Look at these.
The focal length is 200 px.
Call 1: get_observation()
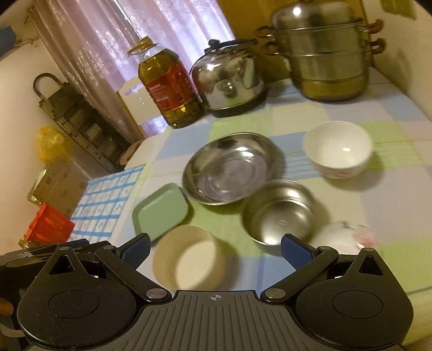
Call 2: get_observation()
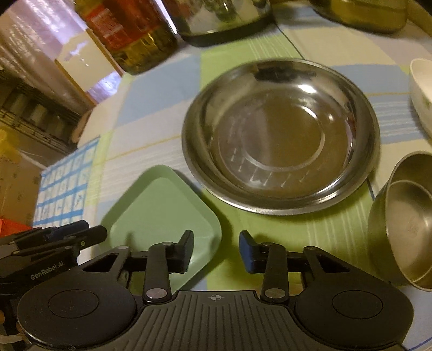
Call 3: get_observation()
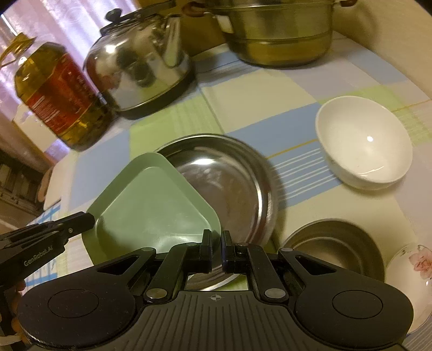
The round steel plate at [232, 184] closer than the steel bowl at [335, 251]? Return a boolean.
false
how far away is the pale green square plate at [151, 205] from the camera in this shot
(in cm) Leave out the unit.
18.9
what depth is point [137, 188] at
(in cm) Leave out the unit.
19.7
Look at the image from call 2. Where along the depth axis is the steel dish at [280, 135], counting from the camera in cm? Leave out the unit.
20.5
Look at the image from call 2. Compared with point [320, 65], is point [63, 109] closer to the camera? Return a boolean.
false
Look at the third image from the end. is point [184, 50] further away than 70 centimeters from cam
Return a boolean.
true
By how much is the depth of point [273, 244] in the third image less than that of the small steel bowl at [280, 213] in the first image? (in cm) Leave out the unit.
10.6
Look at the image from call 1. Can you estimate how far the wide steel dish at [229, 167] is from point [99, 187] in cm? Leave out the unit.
130.3
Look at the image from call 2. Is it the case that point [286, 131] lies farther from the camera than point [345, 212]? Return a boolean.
true
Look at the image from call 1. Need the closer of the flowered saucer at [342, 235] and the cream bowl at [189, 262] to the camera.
flowered saucer
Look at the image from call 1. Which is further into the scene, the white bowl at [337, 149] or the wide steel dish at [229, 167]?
wide steel dish
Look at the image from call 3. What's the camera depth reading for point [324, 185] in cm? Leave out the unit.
22.5
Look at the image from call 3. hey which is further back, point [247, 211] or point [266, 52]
point [266, 52]
